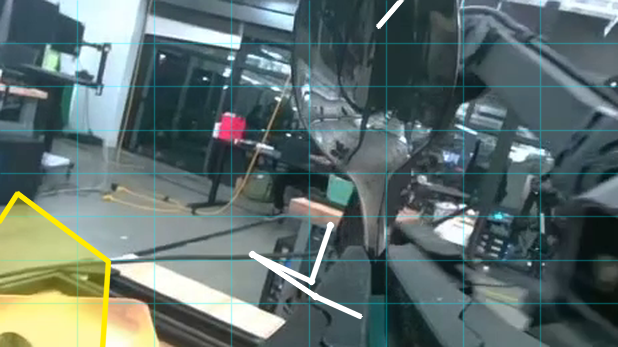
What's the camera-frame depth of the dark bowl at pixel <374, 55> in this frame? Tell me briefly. Looks like 0.10 meters.
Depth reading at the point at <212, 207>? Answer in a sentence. That's 4.45 meters.
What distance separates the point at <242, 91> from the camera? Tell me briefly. Depth: 4.77 meters.
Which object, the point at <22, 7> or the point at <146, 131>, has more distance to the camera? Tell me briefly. the point at <146, 131>
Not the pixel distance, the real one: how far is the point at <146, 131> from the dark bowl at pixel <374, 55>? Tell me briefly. About 5.44 meters apart.
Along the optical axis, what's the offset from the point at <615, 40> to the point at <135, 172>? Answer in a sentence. The point at <135, 172> is farther by 1.17 meters.
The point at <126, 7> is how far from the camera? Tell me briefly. Approximately 4.91 meters.
